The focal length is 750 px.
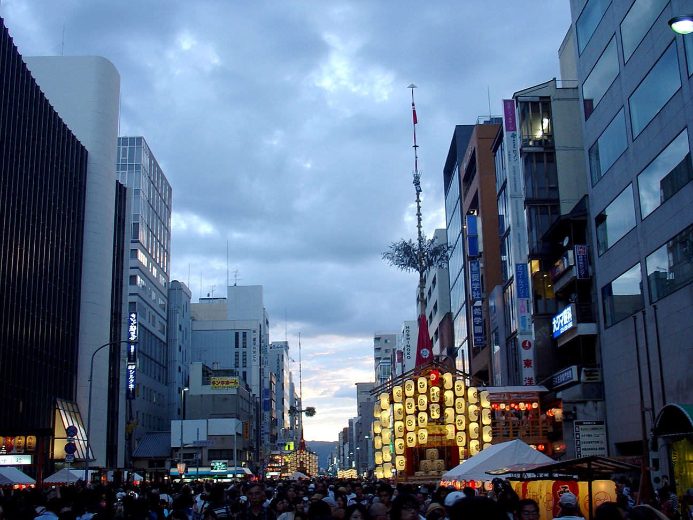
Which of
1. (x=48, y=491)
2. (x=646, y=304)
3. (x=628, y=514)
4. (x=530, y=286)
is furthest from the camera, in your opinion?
(x=530, y=286)

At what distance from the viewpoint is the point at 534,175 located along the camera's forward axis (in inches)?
1726

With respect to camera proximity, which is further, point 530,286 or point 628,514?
point 530,286

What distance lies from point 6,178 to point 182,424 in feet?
125

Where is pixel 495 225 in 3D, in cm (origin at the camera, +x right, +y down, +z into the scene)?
(1100, -255, 5525)

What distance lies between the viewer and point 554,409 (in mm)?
39812

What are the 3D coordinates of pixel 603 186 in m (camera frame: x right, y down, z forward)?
(12.08, -3.46, 35.16)

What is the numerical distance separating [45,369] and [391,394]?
2684cm

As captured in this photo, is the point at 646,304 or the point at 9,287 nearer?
the point at 646,304

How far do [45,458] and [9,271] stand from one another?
12.7m

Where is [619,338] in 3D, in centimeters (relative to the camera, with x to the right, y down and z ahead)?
(1226, 352, 3359)

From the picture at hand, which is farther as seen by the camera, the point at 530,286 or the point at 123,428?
the point at 123,428

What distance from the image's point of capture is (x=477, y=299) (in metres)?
55.4

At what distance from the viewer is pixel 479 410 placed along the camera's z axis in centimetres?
3456

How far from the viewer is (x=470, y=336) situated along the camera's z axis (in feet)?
198

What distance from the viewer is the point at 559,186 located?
43406mm

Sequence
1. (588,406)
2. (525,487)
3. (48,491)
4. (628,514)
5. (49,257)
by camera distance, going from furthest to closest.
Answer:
(49,257) → (588,406) → (48,491) → (525,487) → (628,514)

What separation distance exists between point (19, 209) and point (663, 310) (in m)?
37.8

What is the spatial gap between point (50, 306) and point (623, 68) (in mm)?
39540

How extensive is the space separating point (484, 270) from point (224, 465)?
128ft

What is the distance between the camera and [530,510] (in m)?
8.42

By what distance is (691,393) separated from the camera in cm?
2600

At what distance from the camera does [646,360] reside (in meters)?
30.2
